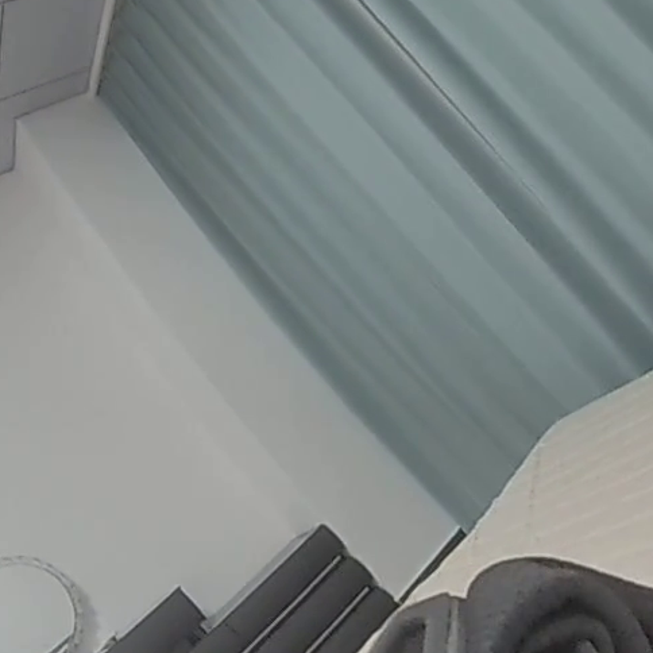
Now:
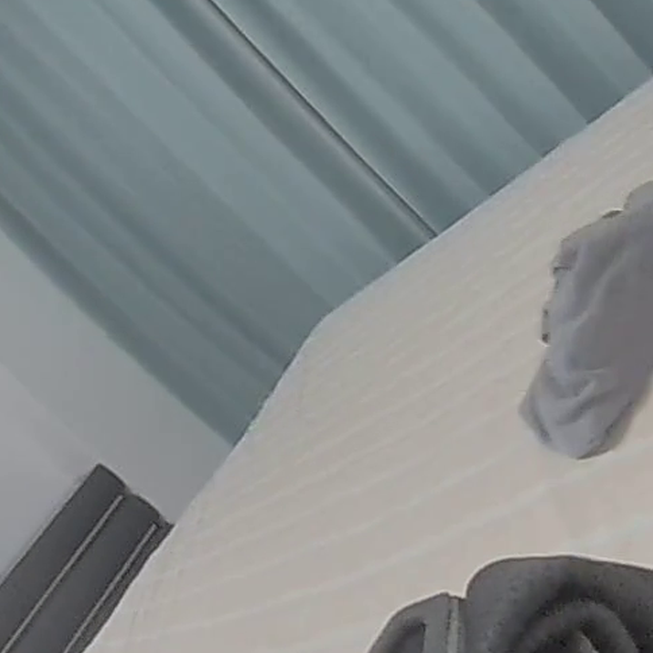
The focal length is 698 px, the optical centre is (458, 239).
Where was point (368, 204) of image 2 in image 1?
[607, 311]
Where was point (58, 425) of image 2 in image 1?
[290, 484]
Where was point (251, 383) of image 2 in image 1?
[481, 471]
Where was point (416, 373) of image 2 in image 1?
[648, 519]
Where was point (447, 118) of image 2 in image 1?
out of view
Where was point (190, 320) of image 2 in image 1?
[424, 400]
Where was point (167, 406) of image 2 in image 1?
[393, 476]
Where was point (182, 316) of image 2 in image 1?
[417, 395]
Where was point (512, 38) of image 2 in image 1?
out of view
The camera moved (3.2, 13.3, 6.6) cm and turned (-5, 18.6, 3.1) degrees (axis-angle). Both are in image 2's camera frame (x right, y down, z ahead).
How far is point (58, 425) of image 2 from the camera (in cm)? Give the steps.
In image 1: (290, 484)
Lens distortion: too large to triangulate
Depth by eye ≈ 253.1 cm
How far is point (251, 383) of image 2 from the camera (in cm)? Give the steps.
In image 1: (481, 471)
Lens distortion: too large to triangulate
Depth by eye ≈ 271.3 cm
